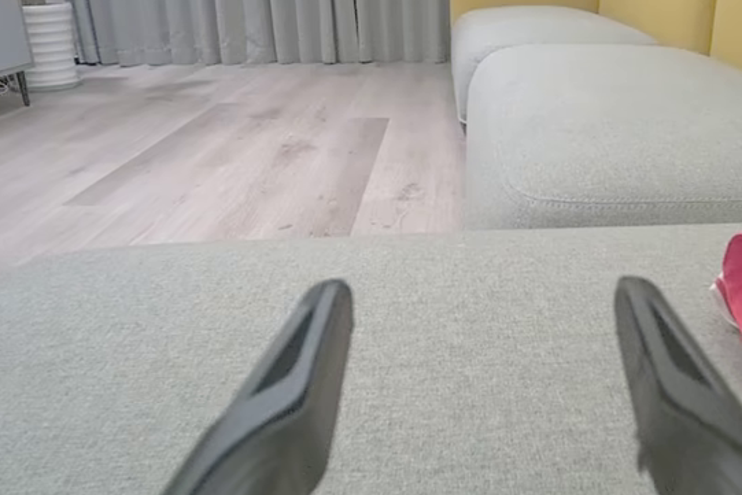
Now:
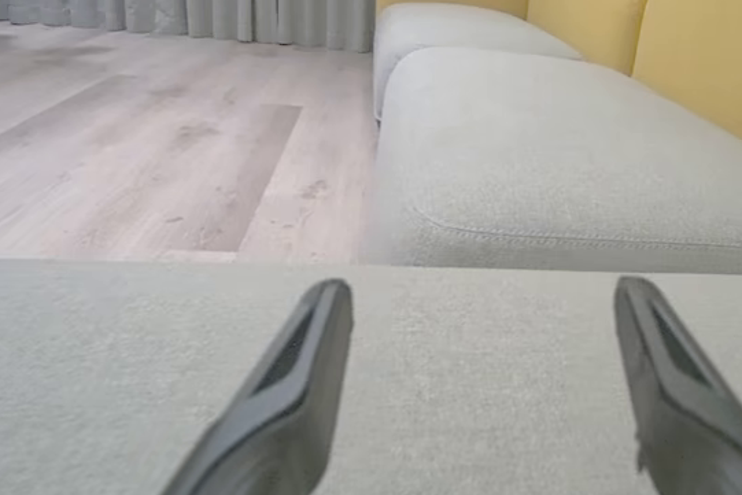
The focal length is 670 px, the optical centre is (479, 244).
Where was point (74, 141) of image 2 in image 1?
[189, 165]
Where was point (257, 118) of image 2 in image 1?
[348, 132]
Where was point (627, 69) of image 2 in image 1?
[704, 48]
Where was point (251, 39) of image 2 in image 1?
[335, 60]
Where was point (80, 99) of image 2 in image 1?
[189, 127]
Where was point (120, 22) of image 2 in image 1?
[215, 56]
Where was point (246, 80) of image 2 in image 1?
[334, 98]
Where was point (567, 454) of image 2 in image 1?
hidden
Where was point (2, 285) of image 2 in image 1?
[186, 257]
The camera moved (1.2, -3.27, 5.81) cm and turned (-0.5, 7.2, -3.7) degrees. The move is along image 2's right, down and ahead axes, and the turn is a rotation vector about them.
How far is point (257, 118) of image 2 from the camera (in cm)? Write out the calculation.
Same point in image 1: (348, 132)
Lens distortion: small
Corrected for the turn = (348, 132) rotated by (0.5, -7.2, 3.7) degrees = (266, 111)
Disparity in x = 266 - 257 = 9 px, too small to triangulate
Depth by eye ≈ 210.4 cm
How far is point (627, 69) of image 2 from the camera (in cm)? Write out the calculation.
Same point in image 1: (704, 48)
Lens distortion: small
Corrected for the turn = (704, 48) rotated by (0.5, -7.2, 3.7) degrees = (626, 60)
Disparity in y = 60 - 69 = -9 px, too small to triangulate
Depth by eye ≈ 169.5 cm
